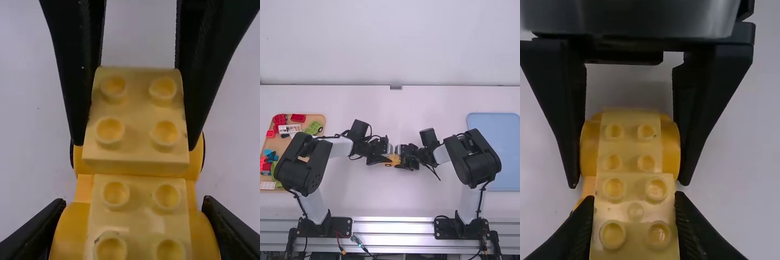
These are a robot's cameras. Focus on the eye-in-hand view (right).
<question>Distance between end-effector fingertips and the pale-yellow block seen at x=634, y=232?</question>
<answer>0.015 metres.</answer>
